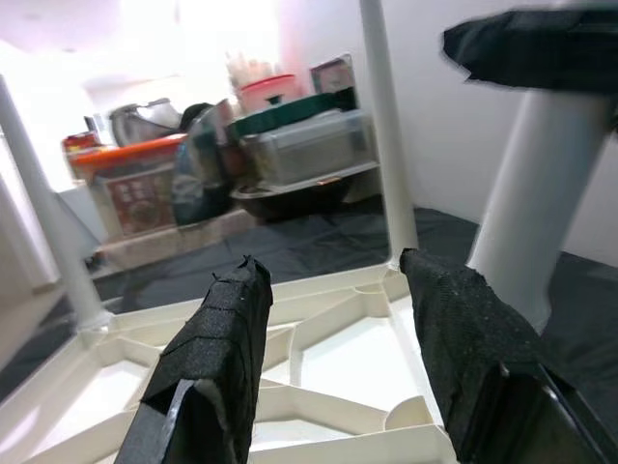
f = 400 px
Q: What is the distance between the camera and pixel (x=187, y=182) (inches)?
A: Around 48.7 inches.
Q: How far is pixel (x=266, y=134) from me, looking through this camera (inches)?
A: Around 37.6 inches.
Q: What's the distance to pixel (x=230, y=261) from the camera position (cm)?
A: Around 83.8 centimetres.
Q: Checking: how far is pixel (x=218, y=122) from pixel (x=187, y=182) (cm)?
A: Around 22.9 centimetres.
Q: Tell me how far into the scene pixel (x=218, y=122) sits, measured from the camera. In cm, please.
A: Around 129.7 centimetres.
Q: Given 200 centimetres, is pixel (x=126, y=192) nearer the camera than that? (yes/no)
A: Yes.
